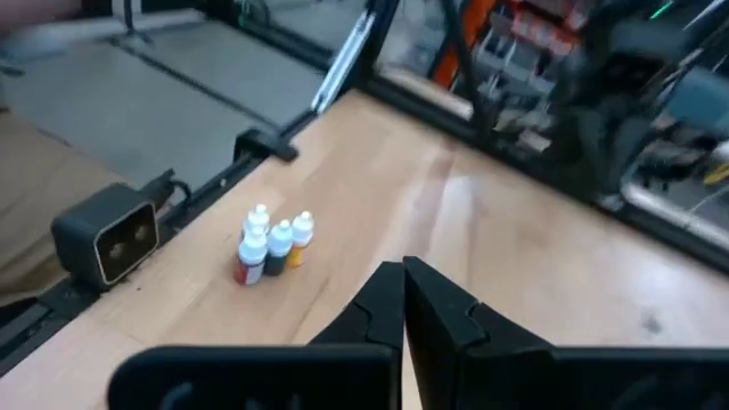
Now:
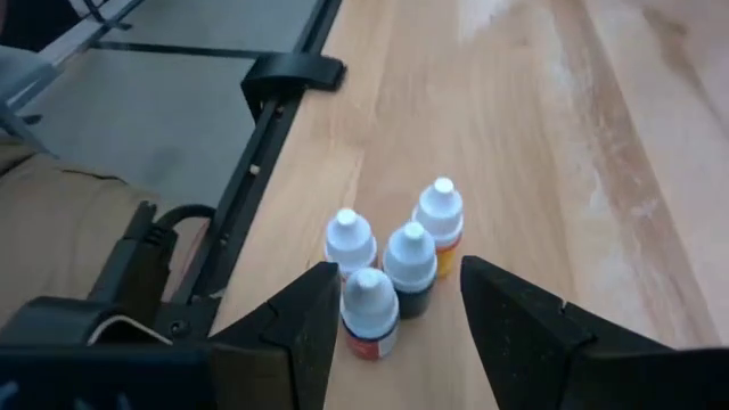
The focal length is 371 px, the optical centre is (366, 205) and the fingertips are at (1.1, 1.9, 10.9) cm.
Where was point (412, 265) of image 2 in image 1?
[279, 240]
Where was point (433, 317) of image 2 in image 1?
[281, 280]
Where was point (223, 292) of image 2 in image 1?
[180, 230]
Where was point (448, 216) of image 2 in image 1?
[304, 230]
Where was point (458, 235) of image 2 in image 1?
[307, 243]
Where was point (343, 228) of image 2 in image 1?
[256, 213]
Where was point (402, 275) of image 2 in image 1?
[273, 243]
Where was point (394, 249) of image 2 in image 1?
[273, 231]
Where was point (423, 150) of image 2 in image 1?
[317, 211]
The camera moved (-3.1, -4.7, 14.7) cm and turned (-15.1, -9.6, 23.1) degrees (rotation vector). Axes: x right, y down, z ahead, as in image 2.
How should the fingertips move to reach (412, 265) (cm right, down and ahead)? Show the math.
Match in image 1: (279, 240)
Lens distortion: small
Corrected for the turn = (279, 240) rotated by (15.1, 9.6, -23.1) degrees = (342, 163)
Shift in y = 163 - 265 = -102 px
Pixels from centre = 163 - 205 = -42 px
Depth = (focal length * move down - pixels from centre * move ahead) / shift = (371 * (-4.7) - (-42) * 14.7) / (-102) = (-1743.7 - (-617.4)) / (-102) = -1126.3 / (-102) = 11.0 cm
Right of the camera = (x - centre x) * depth / focal length = (412 - 366) * 11.0 / 371 = 1.4 cm
Down from the camera = (y - centre y) * depth / focal length = (265 - 205) * 11.0 / 371 = 1.8 cm
From the fingertips = (right, down, depth) - fingertips = (1.4, 1.8, 11.0) - (1.1, 1.9, 10.9) = (0.3, -0.1, 0.1) cm
Between the fingers? yes
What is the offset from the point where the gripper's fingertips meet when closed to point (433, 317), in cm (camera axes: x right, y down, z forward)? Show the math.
Match in image 1: (281, 280)
Lens distortion: small
Corrected for the turn = (281, 280) rotated by (15.1, 9.6, -23.1) degrees = (360, 197)
Shift in y = 197 - 317 = -120 px
Pixels from centre = 197 - 205 = -8 px
Depth = (focal length * move down - pixels from centre * move ahead) / shift = (371 * (-4.7) - (-8) * 14.7) / (-120) = (-1743.7 - (-117.6)) / (-120) = -1626.1 / (-120) = 13.6 cm
Right of the camera = (x - centre x) * depth / focal length = (433 - 366) * 13.6 / 371 = 2.5 cm
Down from the camera = (y - centre y) * depth / focal length = (317 - 205) * 13.6 / 371 = 4.1 cm
From the fingertips = (right, down, depth) - fingertips = (2.5, 4.1, 13.6) - (1.1, 1.9, 10.9) = (1.4, 2.2, 2.7) cm
Between the fingers? no
